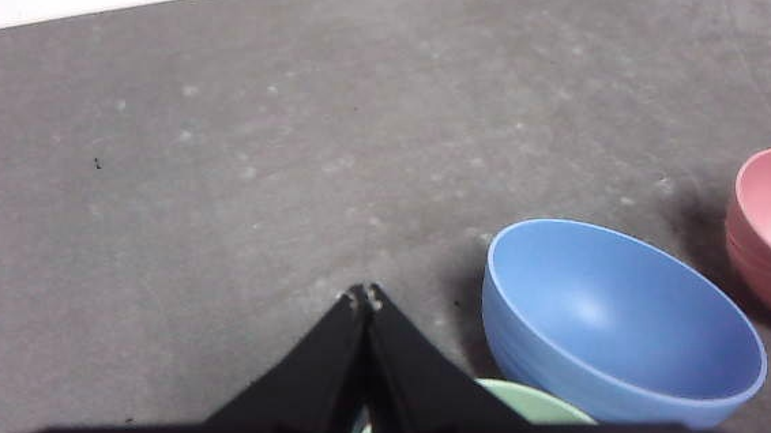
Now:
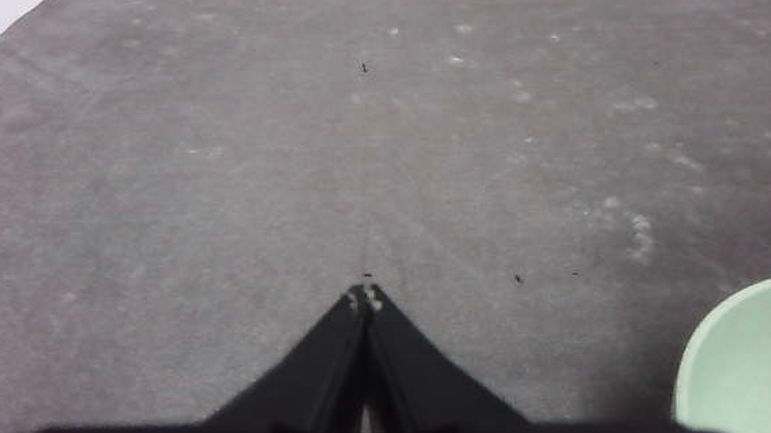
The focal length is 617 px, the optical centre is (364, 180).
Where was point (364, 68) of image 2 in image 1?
[97, 164]
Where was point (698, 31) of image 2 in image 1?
[388, 63]
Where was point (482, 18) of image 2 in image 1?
[206, 72]
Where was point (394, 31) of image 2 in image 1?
[122, 106]
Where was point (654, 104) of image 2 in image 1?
[353, 160]
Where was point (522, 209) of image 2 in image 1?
[253, 308]
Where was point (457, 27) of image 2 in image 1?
[183, 89]
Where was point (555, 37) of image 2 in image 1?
[273, 89]
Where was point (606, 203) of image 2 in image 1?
[317, 284]
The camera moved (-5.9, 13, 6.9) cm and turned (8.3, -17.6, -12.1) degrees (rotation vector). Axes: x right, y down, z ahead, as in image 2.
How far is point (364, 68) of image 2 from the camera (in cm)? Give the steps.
Same point in image 1: (97, 164)
Lens distortion: small
With the camera's turn undone = (97, 164) rotated by (-8.3, 17.6, 12.1) degrees = (299, 219)
Disparity in y = 219 − 68 = 151 px
Pixels from centre = 219 − 180 = 39 px
Depth = (focal length × move down − pixels from centre × move ahead) ÷ disparity = (617 × 13 − 39 × 6.9) ÷ 151 = (8021 − 269.1) ÷ 151 = 7751.9 ÷ 151 = 51.3 cm
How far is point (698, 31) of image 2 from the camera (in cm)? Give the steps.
Same point in image 1: (388, 63)
Lens distortion: small
With the camera's turn undone = (388, 63) rotated by (-8.3, 17.6, 12.1) degrees = (600, 178)
Disparity in y = 178 − 31 = 147 px
Pixels from centre = 178 − 180 = -2 px
Depth = (focal length × move down − pixels from centre × move ahead) ÷ disparity = (617 × 13 − (-2) × 6.9) ÷ 147 = (8021 − (-13.8)) ÷ 147 = 8034.8 ÷ 147 = 54.7 cm
